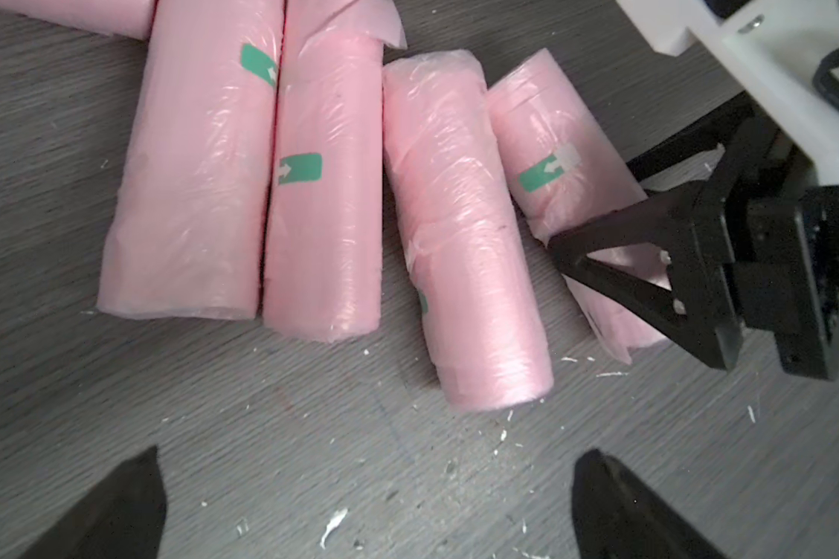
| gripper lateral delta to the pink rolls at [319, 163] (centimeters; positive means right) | -1.5 |
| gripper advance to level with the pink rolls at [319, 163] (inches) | 4.5 |
